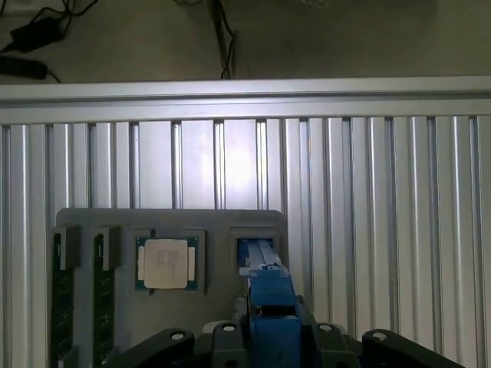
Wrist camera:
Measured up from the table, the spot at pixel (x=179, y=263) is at 2.2 cm.
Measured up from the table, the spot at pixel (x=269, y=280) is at 16.2 cm.
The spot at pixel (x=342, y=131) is 0.0 cm above the table.
